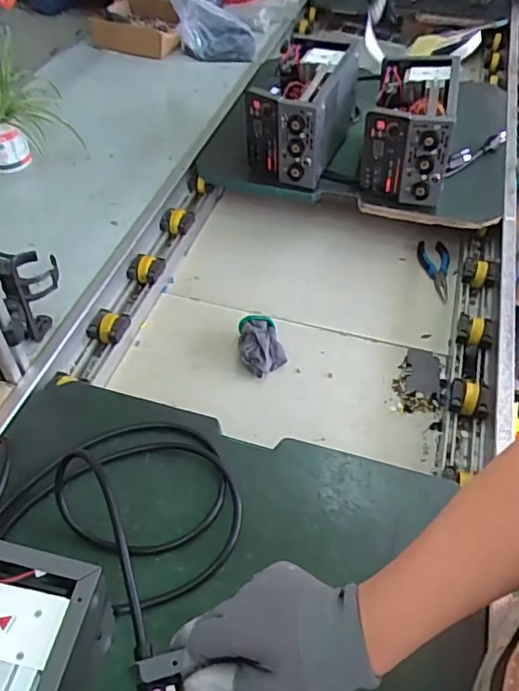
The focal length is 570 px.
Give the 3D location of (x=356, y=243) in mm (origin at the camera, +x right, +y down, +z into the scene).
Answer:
(188, -197, 1123)

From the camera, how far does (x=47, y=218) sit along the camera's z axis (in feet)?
3.35

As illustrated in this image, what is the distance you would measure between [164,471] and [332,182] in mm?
680

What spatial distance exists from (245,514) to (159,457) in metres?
0.13

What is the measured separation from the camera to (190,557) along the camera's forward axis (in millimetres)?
602

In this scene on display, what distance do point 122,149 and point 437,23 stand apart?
112.8 cm

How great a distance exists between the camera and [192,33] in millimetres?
1424

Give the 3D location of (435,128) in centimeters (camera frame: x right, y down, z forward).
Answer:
(28.3, -34.8, 94.8)

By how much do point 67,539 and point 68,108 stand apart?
0.89 m

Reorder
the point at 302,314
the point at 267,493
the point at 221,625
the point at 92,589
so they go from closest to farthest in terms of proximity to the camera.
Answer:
1. the point at 221,625
2. the point at 92,589
3. the point at 267,493
4. the point at 302,314

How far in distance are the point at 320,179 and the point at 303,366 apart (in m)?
0.41

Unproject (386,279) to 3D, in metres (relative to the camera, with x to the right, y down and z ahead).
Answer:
(0.231, -0.119, 1.055)

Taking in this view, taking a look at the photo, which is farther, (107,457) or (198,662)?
(107,457)

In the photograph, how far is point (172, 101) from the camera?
4.378 feet

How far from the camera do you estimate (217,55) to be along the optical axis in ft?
4.85

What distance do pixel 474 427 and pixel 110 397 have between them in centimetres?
50.4

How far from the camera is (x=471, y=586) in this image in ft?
1.10

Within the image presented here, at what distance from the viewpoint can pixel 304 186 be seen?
3.572 feet

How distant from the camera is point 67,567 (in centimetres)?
43.5

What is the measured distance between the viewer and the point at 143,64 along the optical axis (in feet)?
4.73

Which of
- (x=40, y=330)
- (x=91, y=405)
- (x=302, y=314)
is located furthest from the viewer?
(x=302, y=314)

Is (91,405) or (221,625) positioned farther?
(91,405)

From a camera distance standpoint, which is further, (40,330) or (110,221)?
(110,221)
